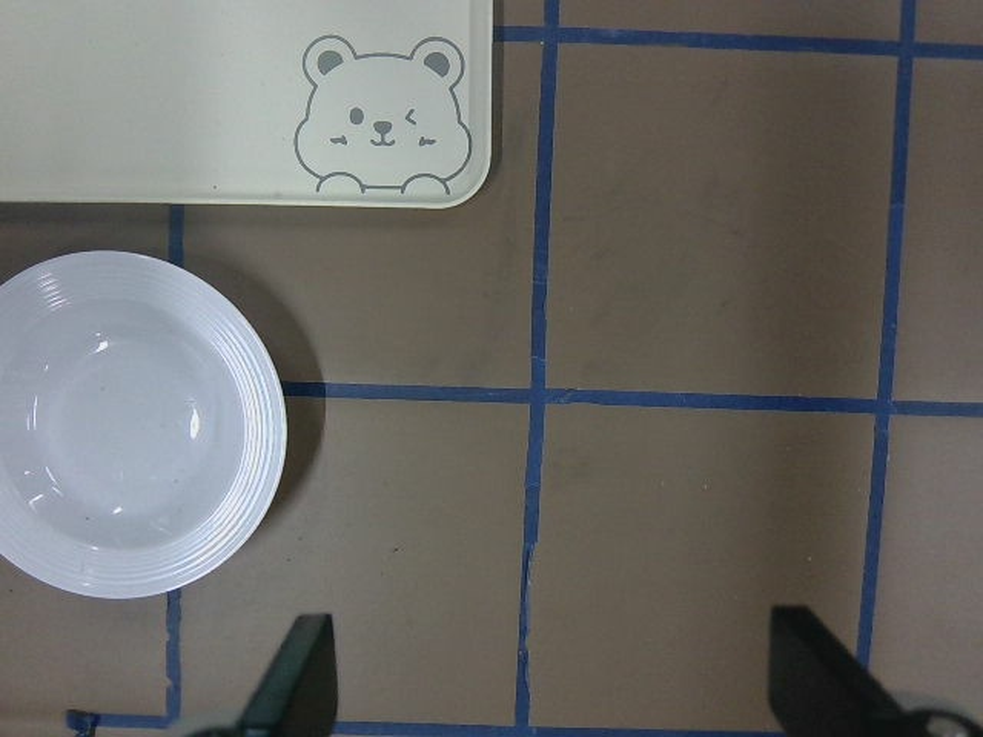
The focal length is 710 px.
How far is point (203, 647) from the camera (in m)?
0.495
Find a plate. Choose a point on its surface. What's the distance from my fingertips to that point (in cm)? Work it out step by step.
Where the fingertips would meet: pixel (548, 630), depth ~ 16.0 cm
Plate: pixel (131, 424), depth ~ 47.8 cm
Forward = object depth - fingertip depth = 47.8 - 16.0 = 31.8 cm
Right of the fingertips ~ -26.0 cm
Down from the fingertips ~ -1.9 cm
Total distance = sqrt(forward**2 + right**2 + down**2) = sqrt(31.8**2 + (-26.0)**2 + (-1.9)**2) = 41.1 cm
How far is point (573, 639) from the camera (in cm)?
49.9
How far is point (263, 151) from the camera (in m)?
0.468
